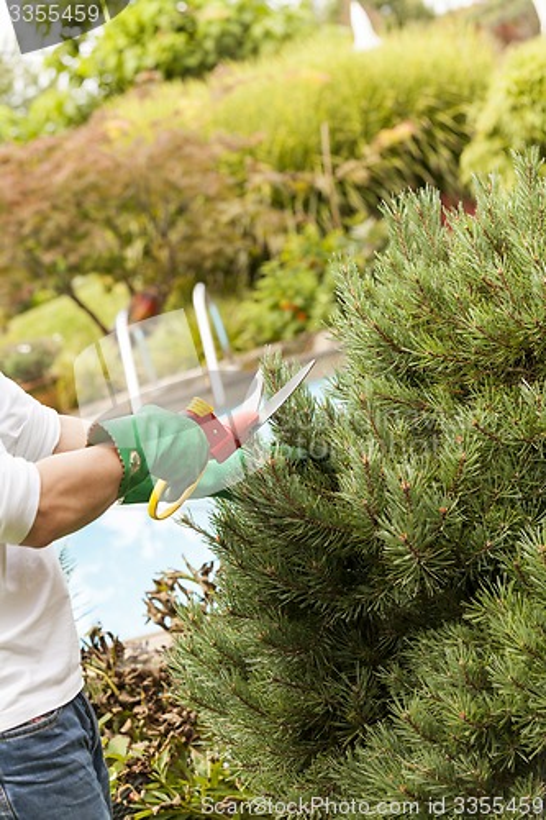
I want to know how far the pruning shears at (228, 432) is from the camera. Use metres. 1.828m.
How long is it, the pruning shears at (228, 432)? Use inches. 9.3in.
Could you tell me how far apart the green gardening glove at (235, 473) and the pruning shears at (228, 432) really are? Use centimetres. 6.1cm.
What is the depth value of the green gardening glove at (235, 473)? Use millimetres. 1870mm.
